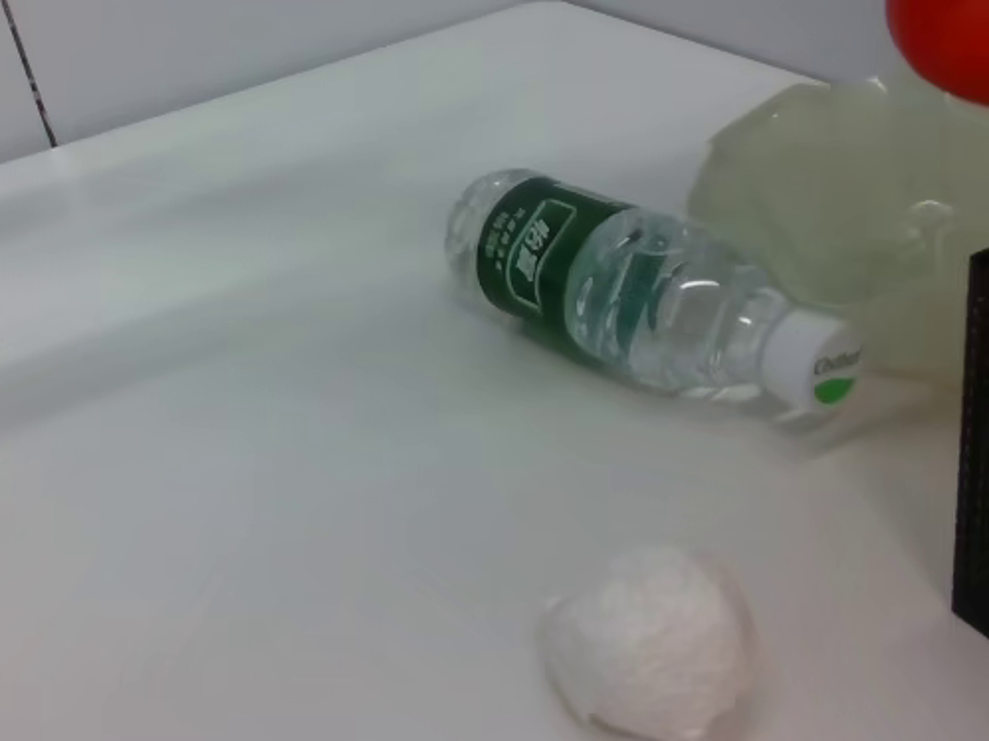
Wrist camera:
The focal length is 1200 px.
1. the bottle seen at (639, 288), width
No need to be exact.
6 centimeters
